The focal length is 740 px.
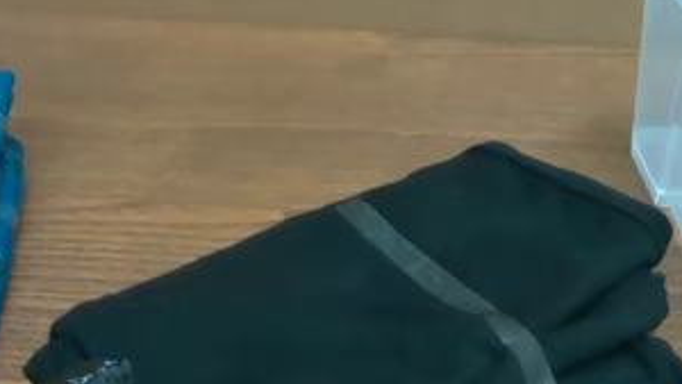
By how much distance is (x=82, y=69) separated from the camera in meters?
0.567

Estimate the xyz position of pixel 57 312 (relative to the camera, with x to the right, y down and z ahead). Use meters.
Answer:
(-0.122, 0.052, 0.359)

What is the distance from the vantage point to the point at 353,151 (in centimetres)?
46.1

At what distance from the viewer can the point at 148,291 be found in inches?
11.85

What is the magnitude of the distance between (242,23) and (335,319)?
15.84 inches

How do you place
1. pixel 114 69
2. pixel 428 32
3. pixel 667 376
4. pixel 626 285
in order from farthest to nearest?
pixel 428 32, pixel 114 69, pixel 626 285, pixel 667 376

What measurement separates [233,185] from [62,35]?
0.265 m

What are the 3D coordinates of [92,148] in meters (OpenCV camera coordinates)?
(-0.144, -0.027, 0.474)

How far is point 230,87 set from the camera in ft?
1.765

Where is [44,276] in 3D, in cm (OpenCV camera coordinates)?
(-13.5, 3.8, 38.1)

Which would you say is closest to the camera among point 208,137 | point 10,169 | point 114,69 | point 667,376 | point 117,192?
point 667,376

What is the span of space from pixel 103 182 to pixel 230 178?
0.224 ft

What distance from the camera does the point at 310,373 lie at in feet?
0.850

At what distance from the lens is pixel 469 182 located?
0.370m

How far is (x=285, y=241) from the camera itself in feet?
1.076

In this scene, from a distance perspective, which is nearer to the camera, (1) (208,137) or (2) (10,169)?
(2) (10,169)

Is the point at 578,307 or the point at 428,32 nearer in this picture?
the point at 578,307

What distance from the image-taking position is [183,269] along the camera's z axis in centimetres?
31.4

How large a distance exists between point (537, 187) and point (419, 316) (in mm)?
117

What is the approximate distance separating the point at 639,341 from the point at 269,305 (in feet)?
0.482

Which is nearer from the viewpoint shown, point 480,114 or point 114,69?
point 480,114

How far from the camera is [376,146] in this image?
46.5 centimetres

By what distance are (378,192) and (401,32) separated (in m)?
0.284
